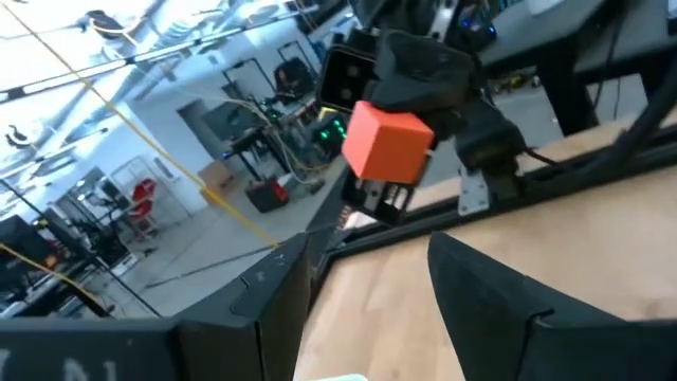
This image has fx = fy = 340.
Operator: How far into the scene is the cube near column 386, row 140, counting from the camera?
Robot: 0.15 m
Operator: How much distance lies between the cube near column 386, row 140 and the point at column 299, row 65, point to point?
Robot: 5.51 m
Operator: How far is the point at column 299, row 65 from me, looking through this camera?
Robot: 5.26 m
